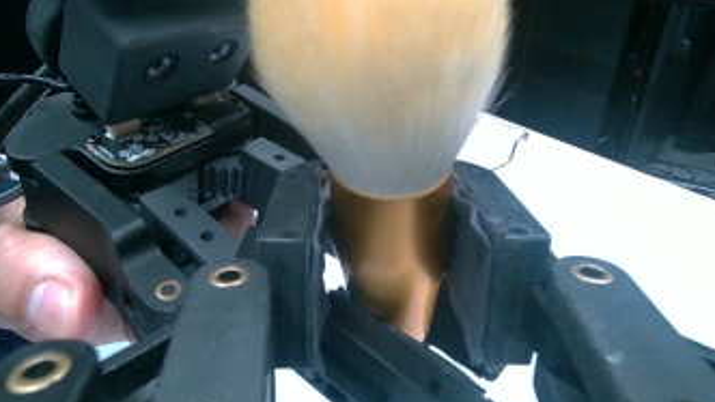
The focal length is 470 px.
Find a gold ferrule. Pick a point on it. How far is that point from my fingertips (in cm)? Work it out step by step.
Where the fingertips would meet: at (380, 196), depth ≈ 11.2 cm
Gold ferrule: at (390, 233), depth ≈ 8.6 cm
Forward = object depth - fingertip depth = 8.6 - 11.2 = -2.6 cm
Right of the fingertips ≈ 0.0 cm
Down from the fingertips ≈ 0.5 cm
Total distance = √(forward² + right² + down²) = √((-2.6)² + 0.0² + 0.5²) = 2.6 cm
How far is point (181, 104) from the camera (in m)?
0.15
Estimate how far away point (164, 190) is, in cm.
12.6
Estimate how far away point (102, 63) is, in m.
0.12
